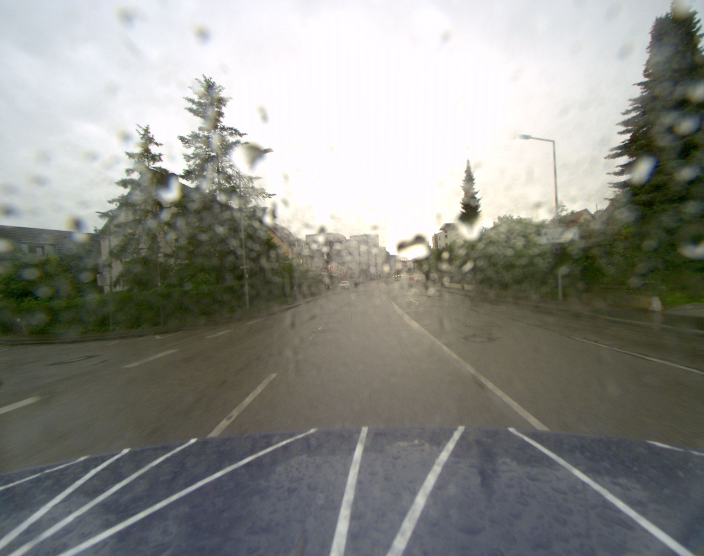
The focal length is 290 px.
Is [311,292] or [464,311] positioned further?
[311,292]

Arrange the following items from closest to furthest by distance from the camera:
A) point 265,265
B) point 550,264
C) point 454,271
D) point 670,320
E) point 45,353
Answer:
point 670,320
point 45,353
point 550,264
point 265,265
point 454,271

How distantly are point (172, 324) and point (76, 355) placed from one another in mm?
4228

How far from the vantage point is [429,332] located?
8793 millimetres

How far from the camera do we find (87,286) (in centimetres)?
2023

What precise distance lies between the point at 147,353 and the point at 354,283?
46.7 meters

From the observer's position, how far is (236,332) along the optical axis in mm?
10568

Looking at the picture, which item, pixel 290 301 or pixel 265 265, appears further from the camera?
pixel 290 301

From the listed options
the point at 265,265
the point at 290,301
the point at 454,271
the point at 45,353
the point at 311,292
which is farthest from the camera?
the point at 454,271

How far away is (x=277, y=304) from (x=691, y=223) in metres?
24.6

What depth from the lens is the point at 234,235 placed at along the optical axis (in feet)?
62.9

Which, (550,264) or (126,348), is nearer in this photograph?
(126,348)

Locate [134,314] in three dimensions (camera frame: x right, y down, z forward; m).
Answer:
(-10.71, 1.80, 14.66)

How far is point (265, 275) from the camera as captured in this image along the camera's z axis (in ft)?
61.5

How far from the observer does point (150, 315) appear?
14.2 m

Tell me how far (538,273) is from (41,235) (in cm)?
5157

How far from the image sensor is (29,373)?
7609 mm

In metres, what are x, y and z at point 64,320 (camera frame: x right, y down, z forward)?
(-16.23, 2.42, 16.97)

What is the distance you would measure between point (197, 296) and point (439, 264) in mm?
37110

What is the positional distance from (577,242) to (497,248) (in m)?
5.79

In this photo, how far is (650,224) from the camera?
635 inches

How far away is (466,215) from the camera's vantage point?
121 ft

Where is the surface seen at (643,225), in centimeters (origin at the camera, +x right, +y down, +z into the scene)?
(1790, -322, 1667)
